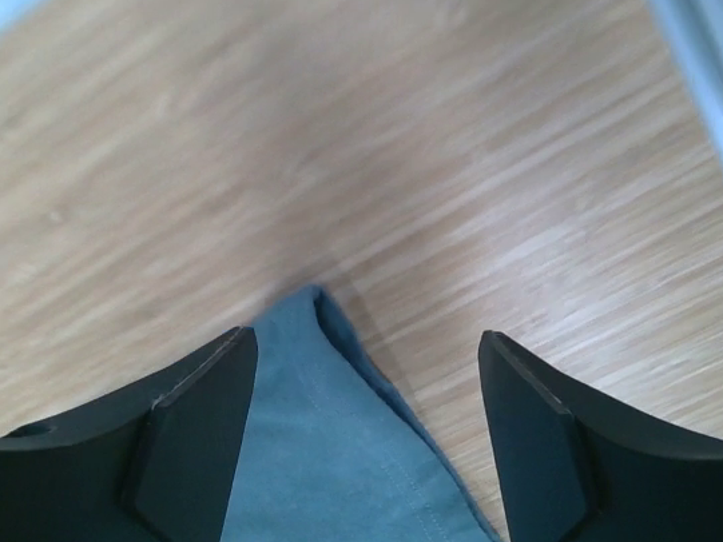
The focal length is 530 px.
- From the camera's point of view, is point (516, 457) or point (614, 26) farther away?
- Point (614, 26).
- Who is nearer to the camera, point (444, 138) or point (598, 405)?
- Point (598, 405).
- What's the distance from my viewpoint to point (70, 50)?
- 198 millimeters.
